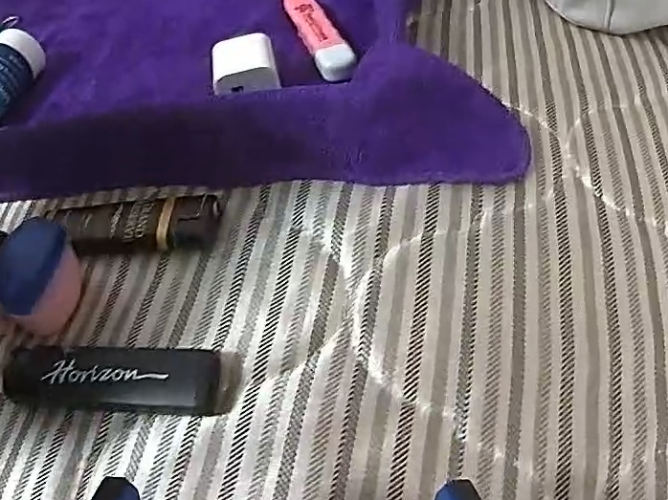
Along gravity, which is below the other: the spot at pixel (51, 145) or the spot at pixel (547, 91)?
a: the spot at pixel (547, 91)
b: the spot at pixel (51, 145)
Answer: a: the spot at pixel (547, 91)
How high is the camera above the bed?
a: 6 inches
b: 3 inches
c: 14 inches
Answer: a: 6 inches
